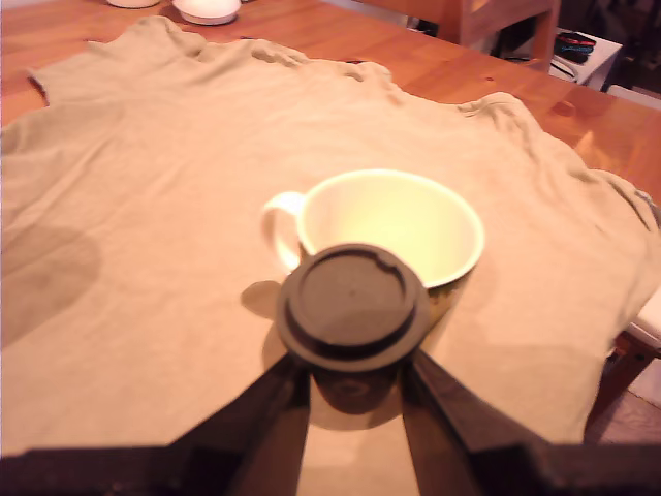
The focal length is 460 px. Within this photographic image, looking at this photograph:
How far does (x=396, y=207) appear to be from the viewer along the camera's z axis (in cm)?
23.8

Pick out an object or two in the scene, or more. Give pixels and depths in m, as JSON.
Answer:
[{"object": "wooden table", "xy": [434, 62], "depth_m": 0.549}]

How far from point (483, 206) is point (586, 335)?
118 mm

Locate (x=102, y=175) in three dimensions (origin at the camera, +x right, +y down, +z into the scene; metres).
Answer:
(-0.165, -0.055, 0.335)

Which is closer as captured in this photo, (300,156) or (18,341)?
(18,341)

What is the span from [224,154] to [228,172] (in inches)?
0.96

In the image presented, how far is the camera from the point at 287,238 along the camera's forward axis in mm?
267

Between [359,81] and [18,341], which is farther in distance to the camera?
[359,81]

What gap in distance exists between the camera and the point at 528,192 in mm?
358

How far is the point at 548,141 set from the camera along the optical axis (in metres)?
0.40

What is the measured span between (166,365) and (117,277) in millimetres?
70

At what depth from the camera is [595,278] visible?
0.30m

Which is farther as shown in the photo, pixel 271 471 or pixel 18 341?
pixel 18 341

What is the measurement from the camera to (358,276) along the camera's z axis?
0.11m

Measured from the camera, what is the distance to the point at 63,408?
8.24 inches

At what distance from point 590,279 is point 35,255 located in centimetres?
33.9

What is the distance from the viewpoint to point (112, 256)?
279 mm

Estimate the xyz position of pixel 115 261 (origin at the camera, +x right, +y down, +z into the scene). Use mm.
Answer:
(-129, 6, 277)
